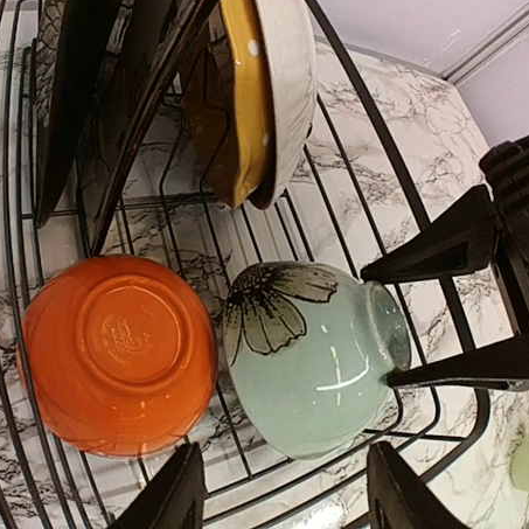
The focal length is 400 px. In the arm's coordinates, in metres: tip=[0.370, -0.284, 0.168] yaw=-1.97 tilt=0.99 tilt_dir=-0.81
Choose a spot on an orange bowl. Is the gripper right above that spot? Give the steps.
Orange bowl: pixel (123, 354)
Spot straight below the gripper: (153, 442)
Gap right in the picture ~ -0.032 m
Gap up in the picture ~ 0.041 m
Picture right, in the arm's axes = (cos(yaw), sin(yaw)) = (cos(-1.97), sin(-1.97)) = (-0.389, -0.921)
Picture up, in the arm's axes = (-sin(yaw), cos(yaw)) = (0.921, -0.389)
Move = gap right * picture right + gap up * picture up = -0.032 * (-0.389, -0.921) + 0.041 * (0.921, -0.389) = (0.050, 0.014) m
New position = tip + move = (0.370, -0.284) + (0.050, 0.014) = (0.420, -0.270) m
Distance to move = sqrt(0.050**2 + 0.014**2) = 0.052 m
Lined up (within 0.02 m)? 0.052 >= 0.02, so no
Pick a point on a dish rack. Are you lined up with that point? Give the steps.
Dish rack: pixel (70, 467)
Spot straight below the gripper: (153, 442)
Gap right in the picture ~ -0.050 m
Gap up in the picture ~ -0.020 m
Picture right, in the arm's axes = (cos(yaw), sin(yaw)) = (cos(-1.97), sin(-1.97)) = (-0.389, -0.921)
Picture up, in the arm's axes = (-sin(yaw), cos(yaw)) = (0.921, -0.389)
Move = gap right * picture right + gap up * picture up = -0.050 * (-0.389, -0.921) + (-0.020) * (0.921, -0.389) = (0.001, 0.054) m
New position = tip + move = (0.370, -0.284) + (0.001, 0.054) = (0.371, -0.230) m
Distance to move = sqrt(0.001**2 + 0.054**2) = 0.054 m
Lined up (within 0.02 m)? 0.054 >= 0.02, so no
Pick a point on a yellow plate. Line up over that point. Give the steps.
Yellow plate: pixel (225, 56)
Spot straight below the gripper: (153, 442)
Gap right in the picture ~ -0.024 m (measured parallel to the ground, though from here the point appears right of the landing spot)
Gap up in the picture ~ 0.152 m
Picture right, in the arm's axes = (cos(yaw), sin(yaw)) = (cos(-1.97), sin(-1.97)) = (-0.389, -0.921)
Picture up, in the arm's axes = (-sin(yaw), cos(yaw)) = (0.921, -0.389)
Move = gap right * picture right + gap up * picture up = -0.024 * (-0.389, -0.921) + 0.152 * (0.921, -0.389) = (0.149, -0.037) m
New position = tip + move = (0.370, -0.284) + (0.149, -0.037) = (0.519, -0.321) m
Distance to move = sqrt(0.149**2 + (-0.037)**2) = 0.154 m
Lined up before moving (within 0.02 m)? 0.154 >= 0.02, so no
